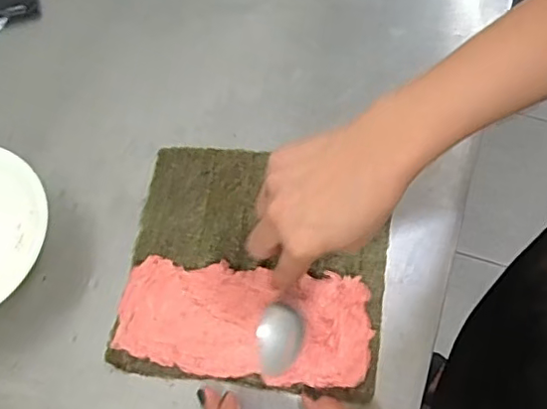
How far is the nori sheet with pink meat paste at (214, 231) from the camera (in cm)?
45.1
